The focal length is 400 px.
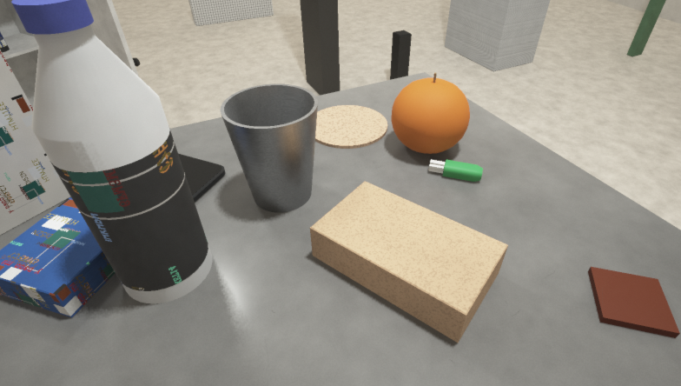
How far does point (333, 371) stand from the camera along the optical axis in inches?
10.03

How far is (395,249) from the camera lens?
28.8 centimetres

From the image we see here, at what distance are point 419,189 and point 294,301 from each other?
6.68 inches

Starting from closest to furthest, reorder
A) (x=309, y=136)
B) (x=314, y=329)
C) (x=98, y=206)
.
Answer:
(x=98, y=206)
(x=314, y=329)
(x=309, y=136)

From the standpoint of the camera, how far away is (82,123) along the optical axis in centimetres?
20.8

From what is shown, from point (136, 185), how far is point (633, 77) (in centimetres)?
276.2

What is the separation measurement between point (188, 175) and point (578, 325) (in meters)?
0.363

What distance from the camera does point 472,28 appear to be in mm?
2371

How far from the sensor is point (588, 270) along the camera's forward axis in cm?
30.9

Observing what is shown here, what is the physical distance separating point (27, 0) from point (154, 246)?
14.9 centimetres

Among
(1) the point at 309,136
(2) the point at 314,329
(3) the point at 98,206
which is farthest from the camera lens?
(1) the point at 309,136

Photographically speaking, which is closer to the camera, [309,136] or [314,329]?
[314,329]

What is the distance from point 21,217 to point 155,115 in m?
0.234

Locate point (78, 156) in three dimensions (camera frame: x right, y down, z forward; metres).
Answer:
(-0.139, -0.019, 0.215)

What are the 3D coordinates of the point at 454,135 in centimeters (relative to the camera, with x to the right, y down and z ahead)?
(11.7, -5.9, 40.2)

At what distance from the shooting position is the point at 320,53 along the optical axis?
1931 millimetres

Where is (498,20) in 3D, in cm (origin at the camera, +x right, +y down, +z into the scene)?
(87.9, -96.1, 218.0)

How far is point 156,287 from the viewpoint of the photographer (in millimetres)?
287

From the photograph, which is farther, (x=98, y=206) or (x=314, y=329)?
(x=314, y=329)

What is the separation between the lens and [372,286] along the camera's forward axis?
0.973ft

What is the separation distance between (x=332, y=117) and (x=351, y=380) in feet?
1.079

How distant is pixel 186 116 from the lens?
6.492 ft
